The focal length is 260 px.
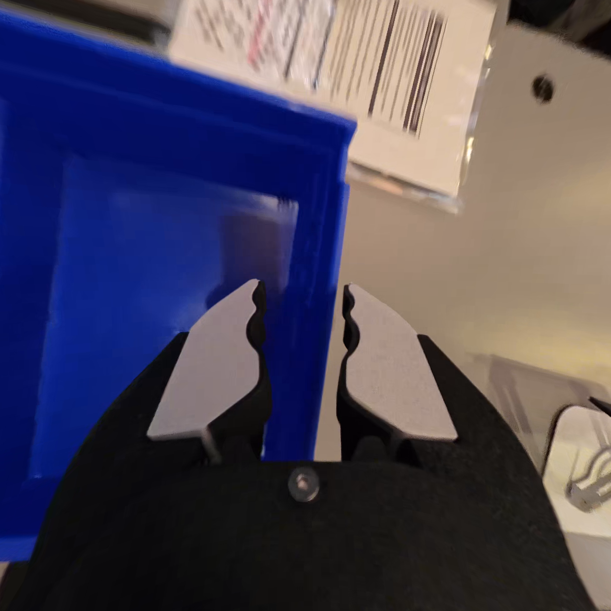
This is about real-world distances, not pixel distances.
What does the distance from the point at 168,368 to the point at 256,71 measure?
268 millimetres

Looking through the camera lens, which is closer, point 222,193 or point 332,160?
point 332,160

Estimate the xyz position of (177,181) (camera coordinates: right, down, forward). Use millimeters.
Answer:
(-108, -105, 216)

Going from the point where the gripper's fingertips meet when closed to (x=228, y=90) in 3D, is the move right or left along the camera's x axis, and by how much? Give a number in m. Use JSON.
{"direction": "left", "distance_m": 0.039}

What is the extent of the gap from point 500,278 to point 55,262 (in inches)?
17.12

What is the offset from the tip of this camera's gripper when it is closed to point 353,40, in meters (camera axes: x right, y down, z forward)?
(0.045, -0.239, 0.098)

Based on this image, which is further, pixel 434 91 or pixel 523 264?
pixel 523 264

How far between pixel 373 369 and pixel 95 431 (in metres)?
0.073

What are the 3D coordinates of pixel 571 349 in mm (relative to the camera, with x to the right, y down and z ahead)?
(358, 59, 345)

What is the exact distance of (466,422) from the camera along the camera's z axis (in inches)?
2.53

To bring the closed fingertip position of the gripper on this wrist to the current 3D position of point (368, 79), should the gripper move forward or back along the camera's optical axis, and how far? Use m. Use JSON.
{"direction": "forward", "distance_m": 0.103}

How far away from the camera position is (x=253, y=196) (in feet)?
0.750

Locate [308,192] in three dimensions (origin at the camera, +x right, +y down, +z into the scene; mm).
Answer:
(2, -89, 201)

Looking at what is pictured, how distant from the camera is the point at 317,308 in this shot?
15.6 centimetres

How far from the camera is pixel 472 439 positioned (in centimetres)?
6.0

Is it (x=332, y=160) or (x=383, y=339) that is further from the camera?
(x=332, y=160)

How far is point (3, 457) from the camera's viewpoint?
0.180m

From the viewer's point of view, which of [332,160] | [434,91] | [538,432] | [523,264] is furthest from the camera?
[538,432]

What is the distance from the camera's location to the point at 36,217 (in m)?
0.181

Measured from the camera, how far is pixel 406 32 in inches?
9.83

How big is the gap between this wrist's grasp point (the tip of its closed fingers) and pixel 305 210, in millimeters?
94

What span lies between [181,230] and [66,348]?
0.131 m

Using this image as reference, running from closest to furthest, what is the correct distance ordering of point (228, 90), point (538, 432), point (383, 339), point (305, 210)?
point (383, 339)
point (228, 90)
point (305, 210)
point (538, 432)

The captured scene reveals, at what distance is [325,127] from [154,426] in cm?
16.0

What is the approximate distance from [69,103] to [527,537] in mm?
260

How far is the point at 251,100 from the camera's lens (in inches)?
5.25

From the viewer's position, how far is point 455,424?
2.50 inches
